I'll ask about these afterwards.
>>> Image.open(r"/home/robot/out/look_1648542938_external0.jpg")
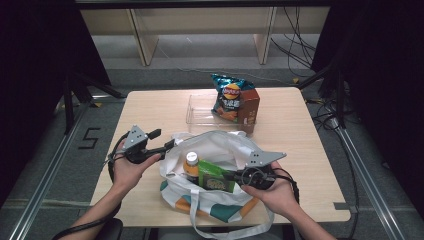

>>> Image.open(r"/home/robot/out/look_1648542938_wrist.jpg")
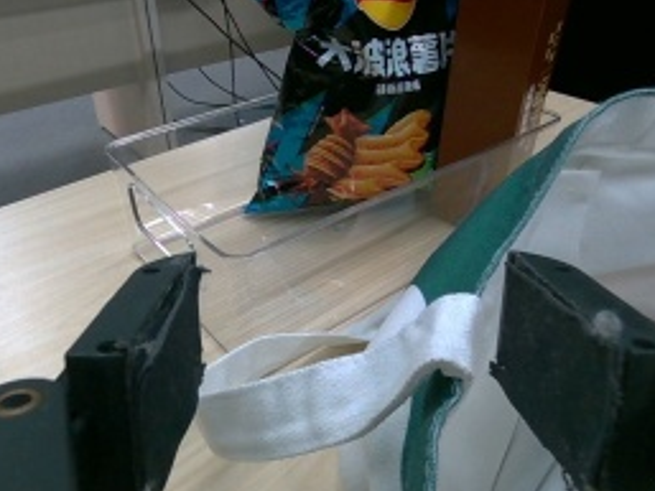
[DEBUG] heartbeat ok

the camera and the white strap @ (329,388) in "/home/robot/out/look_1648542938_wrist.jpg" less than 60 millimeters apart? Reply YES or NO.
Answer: NO
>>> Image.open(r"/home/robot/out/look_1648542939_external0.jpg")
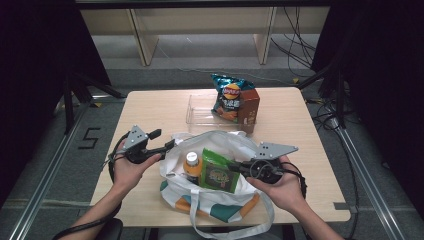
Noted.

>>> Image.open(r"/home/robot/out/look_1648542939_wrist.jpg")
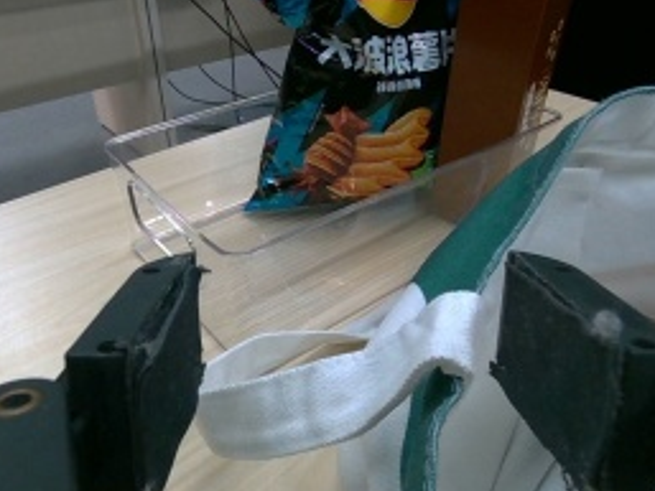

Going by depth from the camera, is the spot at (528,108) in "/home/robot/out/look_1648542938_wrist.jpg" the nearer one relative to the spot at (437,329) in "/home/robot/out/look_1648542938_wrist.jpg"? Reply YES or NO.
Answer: NO
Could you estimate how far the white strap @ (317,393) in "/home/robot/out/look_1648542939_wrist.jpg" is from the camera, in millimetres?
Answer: About 117 millimeters.
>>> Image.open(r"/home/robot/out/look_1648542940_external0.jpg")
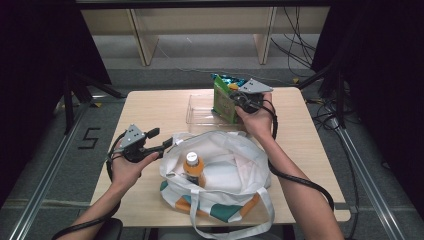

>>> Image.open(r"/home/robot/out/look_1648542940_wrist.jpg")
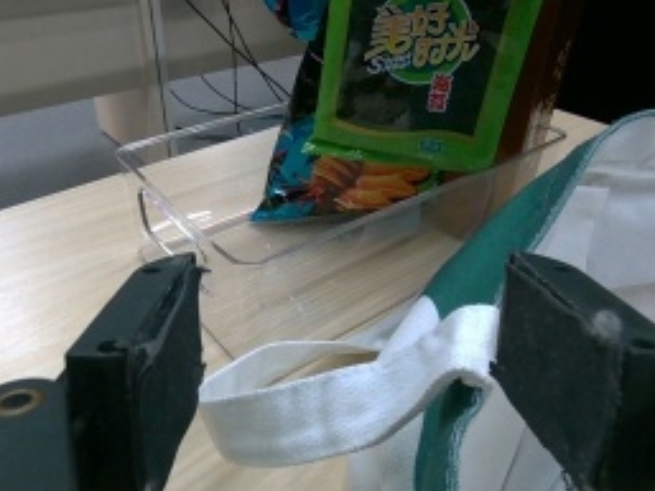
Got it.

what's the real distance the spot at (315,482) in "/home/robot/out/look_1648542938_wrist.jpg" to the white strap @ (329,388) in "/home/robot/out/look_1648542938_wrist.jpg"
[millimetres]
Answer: I'd say 158 millimeters.
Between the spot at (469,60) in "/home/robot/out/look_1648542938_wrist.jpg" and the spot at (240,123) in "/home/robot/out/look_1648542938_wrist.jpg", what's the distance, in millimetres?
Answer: Close to 195 millimeters.
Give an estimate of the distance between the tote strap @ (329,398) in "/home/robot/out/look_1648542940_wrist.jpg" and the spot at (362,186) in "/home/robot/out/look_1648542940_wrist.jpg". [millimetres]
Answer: Roughly 272 millimeters.
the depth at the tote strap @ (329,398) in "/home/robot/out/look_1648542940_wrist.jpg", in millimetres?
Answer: Somewhere near 146 millimeters.
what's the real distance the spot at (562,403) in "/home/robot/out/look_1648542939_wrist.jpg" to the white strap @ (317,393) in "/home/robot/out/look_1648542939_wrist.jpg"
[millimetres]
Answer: 51 millimeters
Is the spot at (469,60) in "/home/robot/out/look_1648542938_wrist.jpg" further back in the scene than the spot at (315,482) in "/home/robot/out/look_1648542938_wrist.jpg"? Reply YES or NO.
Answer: YES
